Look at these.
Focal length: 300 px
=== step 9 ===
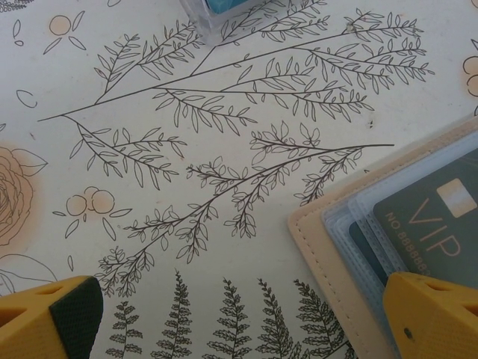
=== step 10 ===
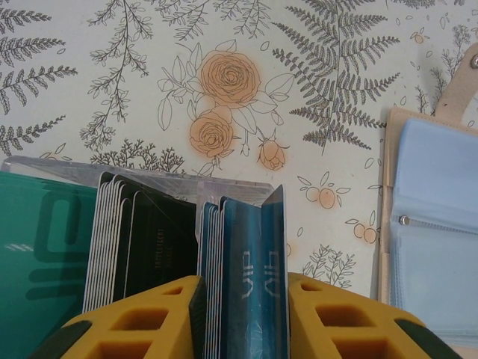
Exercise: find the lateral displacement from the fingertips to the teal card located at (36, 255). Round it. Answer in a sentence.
The horizontal offset in the image from the tool tip to the teal card located at (36, 255) is 3 inches to the left.
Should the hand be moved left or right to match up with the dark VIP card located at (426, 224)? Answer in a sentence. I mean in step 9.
Measured against the claw, the dark VIP card located at (426, 224) lies right.
